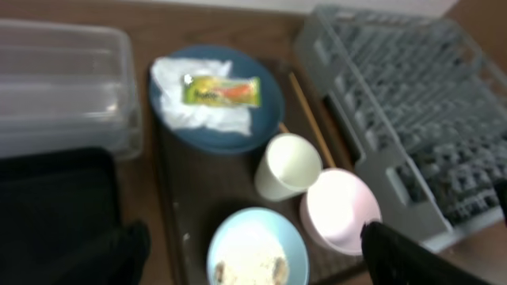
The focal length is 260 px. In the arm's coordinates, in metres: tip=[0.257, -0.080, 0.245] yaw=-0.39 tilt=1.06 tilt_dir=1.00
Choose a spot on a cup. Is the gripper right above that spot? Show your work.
Cup: pixel (289, 169)
Going straight down, the gripper lands at: (185, 284)
Offset right in the picture ~ 0.121 m
Offset up in the picture ~ 0.147 m
Picture right, in the arm's axes = (cos(yaw), sin(yaw)) = (cos(-0.39), sin(-0.39)) = (0.925, -0.380)
Picture up, in the arm's axes = (-sin(yaw), cos(yaw)) = (0.380, 0.925)
Move = offset right * picture right + offset up * picture up = 0.121 * (0.925, -0.380) + 0.147 * (0.380, 0.925) = (0.168, 0.090) m
Target = tip + move = (0.257, -0.080) + (0.168, 0.090) = (0.425, 0.010) m
Length of the move = sqrt(0.168**2 + 0.090**2) = 0.191 m
Lined up (within 0.02 m)? 0.191 >= 0.02, so no
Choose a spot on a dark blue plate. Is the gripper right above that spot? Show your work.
Dark blue plate: pixel (215, 142)
Going straight down, the gripper lands at: (185, 284)
Offset right in the picture ~ 0.016 m
Offset up in the picture ~ 0.195 m
Picture right, in the arm's axes = (cos(yaw), sin(yaw)) = (cos(-0.39), sin(-0.39)) = (0.925, -0.380)
Picture up, in the arm's axes = (-sin(yaw), cos(yaw)) = (0.380, 0.925)
Move = offset right * picture right + offset up * picture up = 0.016 * (0.925, -0.380) + 0.195 * (0.380, 0.925) = (0.089, 0.174) m
Target = tip + move = (0.257, -0.080) + (0.089, 0.174) = (0.346, 0.094) m
Length of the move = sqrt(0.089**2 + 0.174**2) = 0.195 m
Lined up (within 0.02 m)? 0.195 >= 0.02, so no
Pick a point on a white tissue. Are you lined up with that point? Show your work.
White tissue: pixel (223, 119)
Going straight down, the gripper lands at: (185, 284)
Offset right in the picture ~ 0.022 m
Offset up in the picture ~ 0.235 m
Picture right, in the arm's axes = (cos(yaw), sin(yaw)) = (cos(-0.39), sin(-0.39)) = (0.925, -0.380)
Picture up, in the arm's axes = (-sin(yaw), cos(yaw)) = (0.380, 0.925)
Move = offset right * picture right + offset up * picture up = 0.022 * (0.925, -0.380) + 0.235 * (0.380, 0.925) = (0.110, 0.209) m
Target = tip + move = (0.257, -0.080) + (0.110, 0.209) = (0.367, 0.129) m
Length of the move = sqrt(0.110**2 + 0.209**2) = 0.236 m
Lined up (within 0.02 m)? 0.236 >= 0.02, so no
